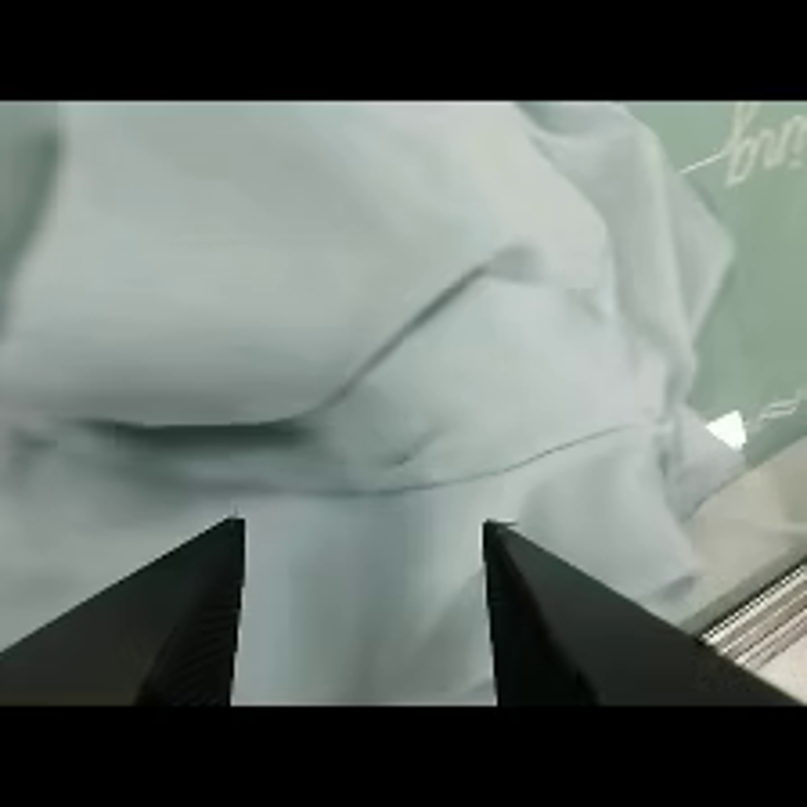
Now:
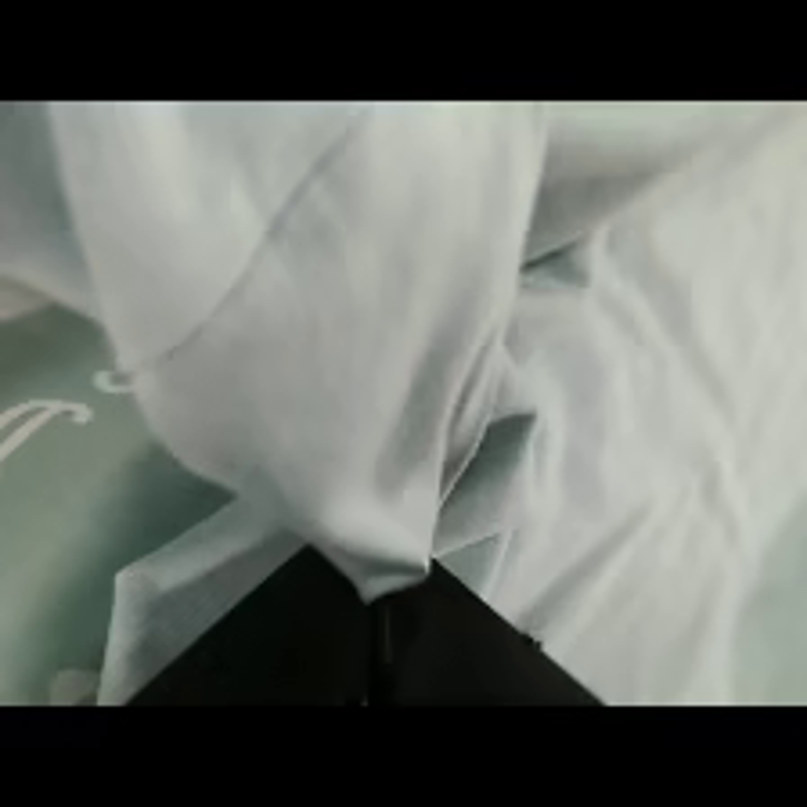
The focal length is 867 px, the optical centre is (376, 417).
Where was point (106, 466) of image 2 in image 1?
out of view
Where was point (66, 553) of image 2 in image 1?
out of view
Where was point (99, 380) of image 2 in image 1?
out of view
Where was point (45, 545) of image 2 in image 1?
out of view
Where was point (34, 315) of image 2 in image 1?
out of view
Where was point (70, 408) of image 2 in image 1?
out of view
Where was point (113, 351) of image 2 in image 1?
out of view
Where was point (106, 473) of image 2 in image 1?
out of view
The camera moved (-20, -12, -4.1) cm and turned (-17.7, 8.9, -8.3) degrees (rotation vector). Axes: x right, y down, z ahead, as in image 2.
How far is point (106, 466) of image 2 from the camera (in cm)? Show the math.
In image 1: out of view, so can't triangulate
Estimated depth ~ 16.1 cm
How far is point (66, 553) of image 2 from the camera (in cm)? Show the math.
In image 1: out of view, so can't triangulate
Estimated depth ~ 16.3 cm
